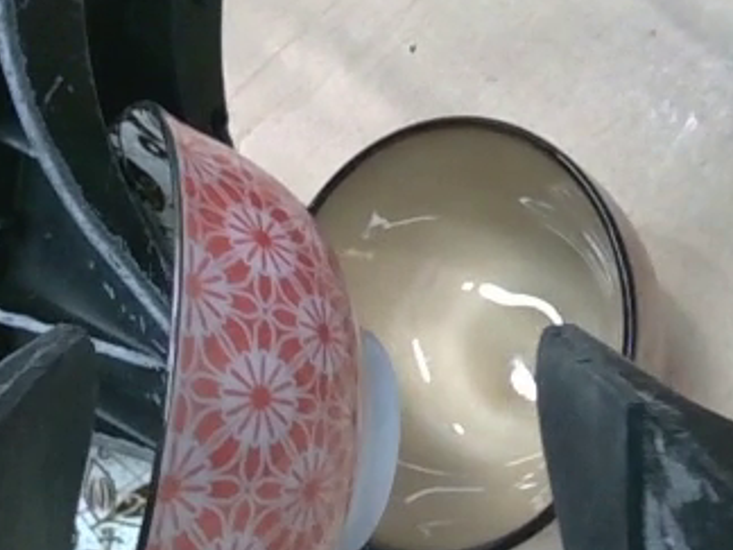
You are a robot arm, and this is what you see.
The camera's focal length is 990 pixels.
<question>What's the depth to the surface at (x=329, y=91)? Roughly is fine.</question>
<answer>Its depth is about 42 centimeters.</answer>
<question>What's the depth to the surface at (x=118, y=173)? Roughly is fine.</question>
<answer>Its depth is about 18 centimeters.</answer>
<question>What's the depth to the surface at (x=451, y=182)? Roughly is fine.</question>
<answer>Its depth is about 31 centimeters.</answer>
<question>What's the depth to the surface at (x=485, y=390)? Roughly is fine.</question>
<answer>Its depth is about 33 centimeters.</answer>
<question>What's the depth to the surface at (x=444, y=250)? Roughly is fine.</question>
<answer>Its depth is about 34 centimeters.</answer>
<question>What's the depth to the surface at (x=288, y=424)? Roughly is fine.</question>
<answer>Its depth is about 15 centimeters.</answer>
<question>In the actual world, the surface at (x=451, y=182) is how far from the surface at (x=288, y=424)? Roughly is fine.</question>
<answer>approx 18 centimeters</answer>
